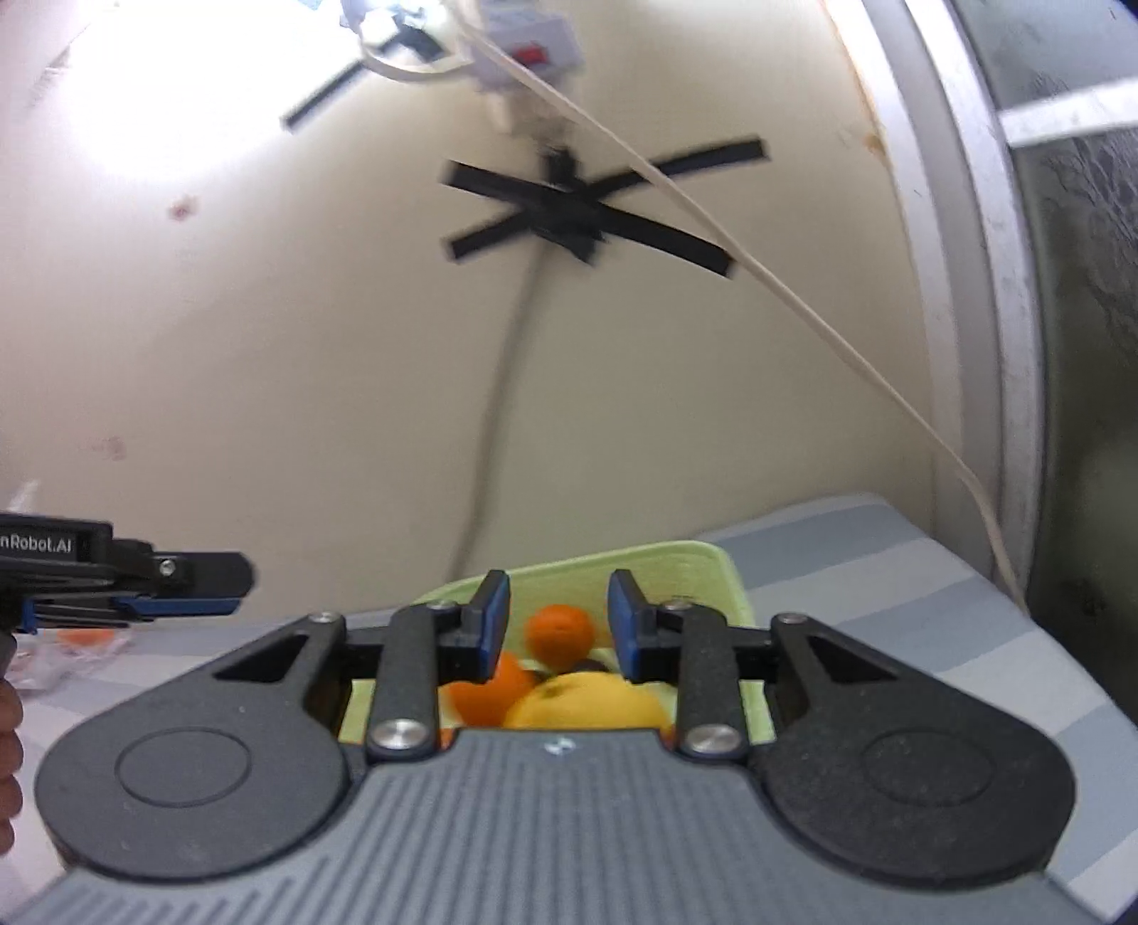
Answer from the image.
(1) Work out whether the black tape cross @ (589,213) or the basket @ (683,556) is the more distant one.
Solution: the black tape cross
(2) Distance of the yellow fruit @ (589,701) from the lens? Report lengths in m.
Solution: about 0.165 metres
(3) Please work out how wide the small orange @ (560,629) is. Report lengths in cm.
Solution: about 3.7 centimetres
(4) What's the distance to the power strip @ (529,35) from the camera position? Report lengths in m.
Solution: about 0.247 metres
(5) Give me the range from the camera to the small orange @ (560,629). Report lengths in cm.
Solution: about 26.5 centimetres
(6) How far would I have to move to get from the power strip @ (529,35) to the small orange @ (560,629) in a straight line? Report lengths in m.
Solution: about 0.346 metres
